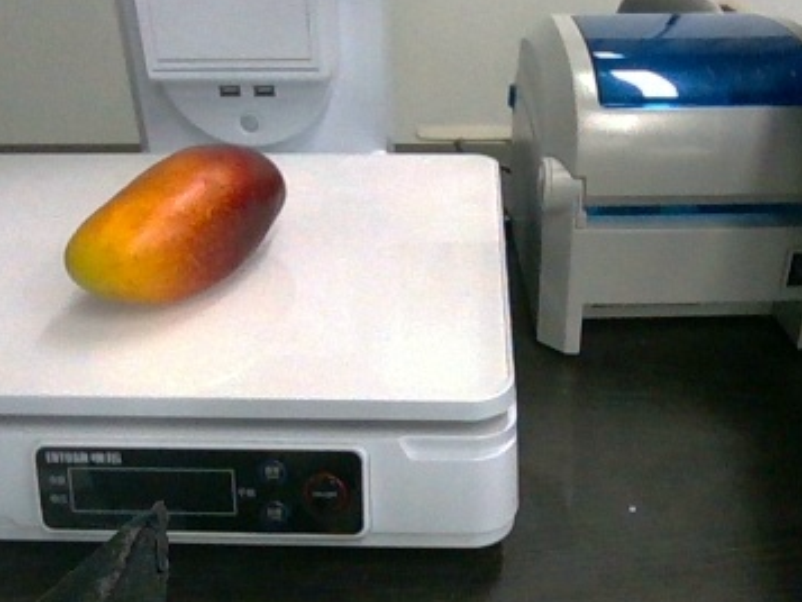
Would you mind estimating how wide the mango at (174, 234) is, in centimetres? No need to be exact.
About 6 cm.
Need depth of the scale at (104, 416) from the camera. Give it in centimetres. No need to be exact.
The depth is 36 cm.
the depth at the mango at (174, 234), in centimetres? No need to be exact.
The depth is 39 cm.
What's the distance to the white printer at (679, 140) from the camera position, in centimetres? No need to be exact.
Somewhere near 48 cm.
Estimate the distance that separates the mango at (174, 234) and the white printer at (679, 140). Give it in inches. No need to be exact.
That's roughly 10 in.
